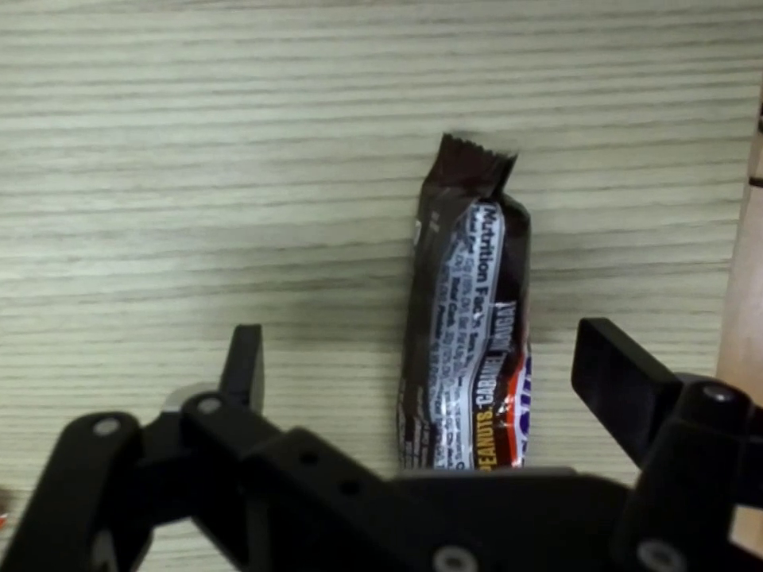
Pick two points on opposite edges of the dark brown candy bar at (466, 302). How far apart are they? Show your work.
Real span: about 3.2 cm
Edge pixels: (408, 301), (527, 305)
Span in the image = sqrt((527 - 408)^2 + (305 - 301)^2) = 119 px
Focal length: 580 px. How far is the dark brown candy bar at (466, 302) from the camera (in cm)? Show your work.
Distance = focal length * real span / span in the image = 580 * 3.2 / 119 = 15.6 cm
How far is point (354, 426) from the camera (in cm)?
19.2
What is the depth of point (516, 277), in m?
0.15
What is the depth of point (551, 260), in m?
0.18
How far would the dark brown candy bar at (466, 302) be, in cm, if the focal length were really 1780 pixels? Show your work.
Distance = focal length * real span / span in the image = 1780 * 3.2 / 119 = 47.9 cm
